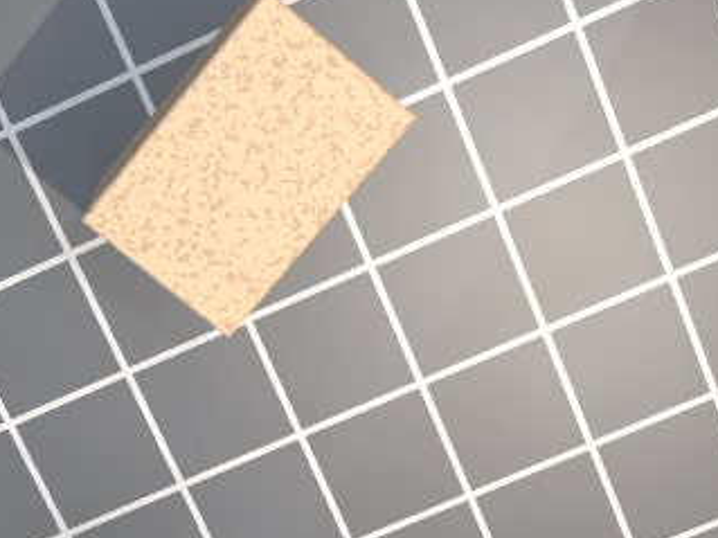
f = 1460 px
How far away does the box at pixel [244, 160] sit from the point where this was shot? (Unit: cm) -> Its depth is about 33.8 centimeters.
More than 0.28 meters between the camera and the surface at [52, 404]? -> yep
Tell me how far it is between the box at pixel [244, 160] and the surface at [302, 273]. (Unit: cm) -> Roughly 8.7 centimeters in a straight line.
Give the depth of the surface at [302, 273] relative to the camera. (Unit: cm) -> Looks like 42.1 centimeters.
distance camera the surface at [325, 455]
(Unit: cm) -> The surface at [325, 455] sits about 43.3 centimeters away.
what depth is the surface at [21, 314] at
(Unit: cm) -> That's 41.5 centimeters.
